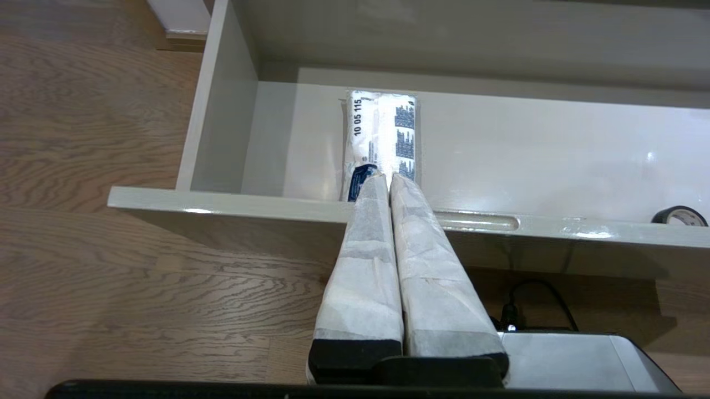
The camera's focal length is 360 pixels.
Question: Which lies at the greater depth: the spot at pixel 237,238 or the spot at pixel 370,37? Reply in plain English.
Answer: The spot at pixel 370,37 is deeper.

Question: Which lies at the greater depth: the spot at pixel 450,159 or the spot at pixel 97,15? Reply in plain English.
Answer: The spot at pixel 97,15 is deeper.

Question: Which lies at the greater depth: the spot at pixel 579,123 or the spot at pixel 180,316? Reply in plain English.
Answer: The spot at pixel 180,316 is deeper.

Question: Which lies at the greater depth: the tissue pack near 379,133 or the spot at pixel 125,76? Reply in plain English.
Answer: The spot at pixel 125,76 is deeper.

